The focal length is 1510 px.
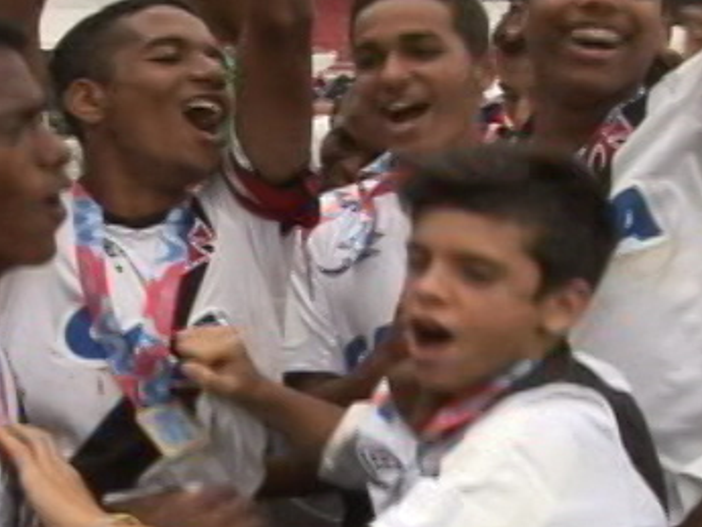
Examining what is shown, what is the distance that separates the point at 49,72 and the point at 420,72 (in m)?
0.73

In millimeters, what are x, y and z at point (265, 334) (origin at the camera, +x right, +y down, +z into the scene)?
(-148, 123, 2631)

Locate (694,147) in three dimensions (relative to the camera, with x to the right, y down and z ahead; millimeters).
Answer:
(568, -191, 2472)

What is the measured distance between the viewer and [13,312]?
8.01 ft

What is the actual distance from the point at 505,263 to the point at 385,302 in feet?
2.86

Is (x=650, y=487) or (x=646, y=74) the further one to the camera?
(x=646, y=74)

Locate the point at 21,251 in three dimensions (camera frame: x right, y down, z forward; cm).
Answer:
(-44, -2, 202)

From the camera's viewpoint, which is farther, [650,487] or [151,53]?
[151,53]

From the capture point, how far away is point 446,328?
1.96 metres

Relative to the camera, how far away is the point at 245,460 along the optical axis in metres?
2.52

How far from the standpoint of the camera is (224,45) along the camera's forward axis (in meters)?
3.26

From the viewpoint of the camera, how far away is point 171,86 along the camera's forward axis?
2.58 meters

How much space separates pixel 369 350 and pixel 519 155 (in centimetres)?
88

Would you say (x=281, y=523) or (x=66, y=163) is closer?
(x=66, y=163)

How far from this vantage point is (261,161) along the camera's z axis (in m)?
2.58

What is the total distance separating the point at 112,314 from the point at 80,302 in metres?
0.06

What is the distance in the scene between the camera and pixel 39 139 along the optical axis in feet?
6.62

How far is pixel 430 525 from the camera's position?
5.89 ft

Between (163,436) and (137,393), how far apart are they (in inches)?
3.2

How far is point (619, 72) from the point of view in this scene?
2.61 meters

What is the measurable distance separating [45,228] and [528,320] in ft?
2.14
